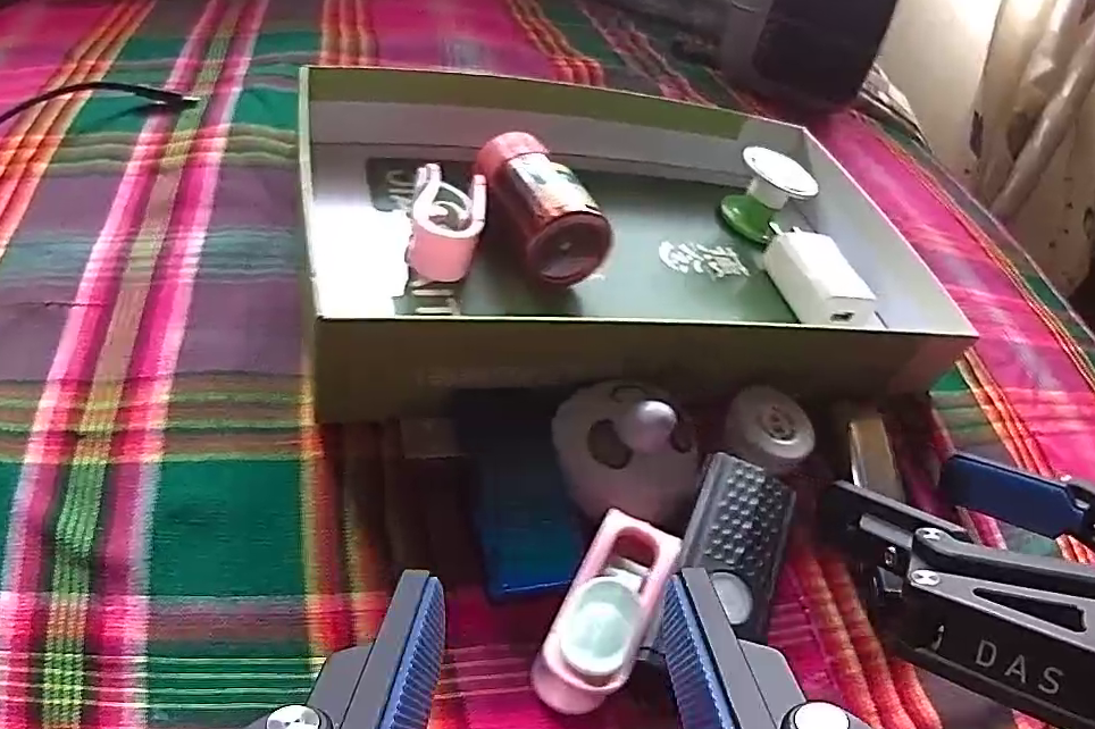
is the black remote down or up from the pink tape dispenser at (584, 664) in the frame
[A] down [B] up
B
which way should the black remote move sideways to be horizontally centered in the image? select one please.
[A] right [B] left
B
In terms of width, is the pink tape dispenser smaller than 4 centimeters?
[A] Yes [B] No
A
